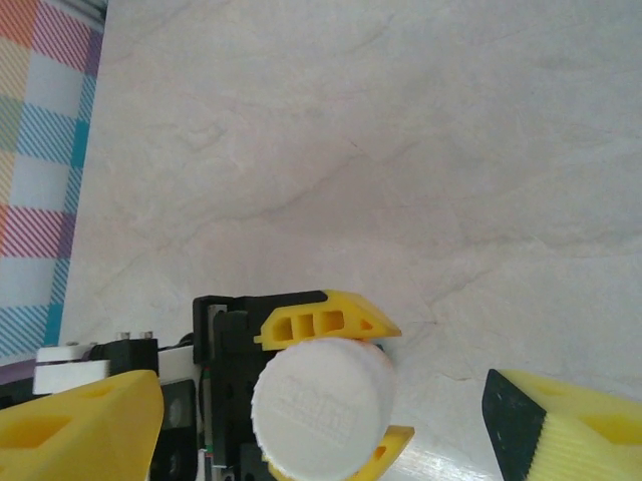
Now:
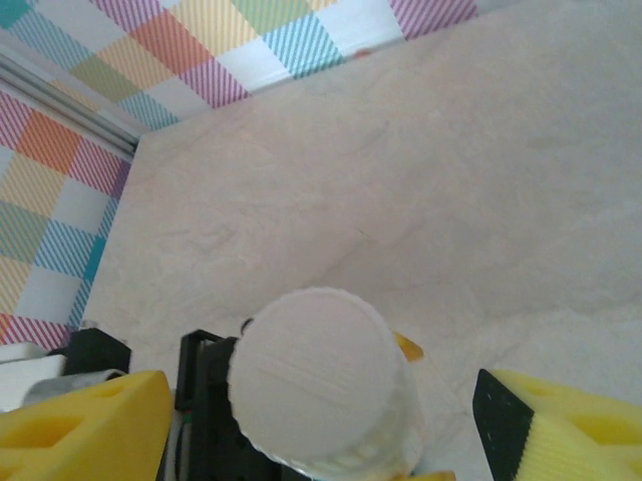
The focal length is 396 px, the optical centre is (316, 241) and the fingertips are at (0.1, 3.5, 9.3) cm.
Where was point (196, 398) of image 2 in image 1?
[212, 360]
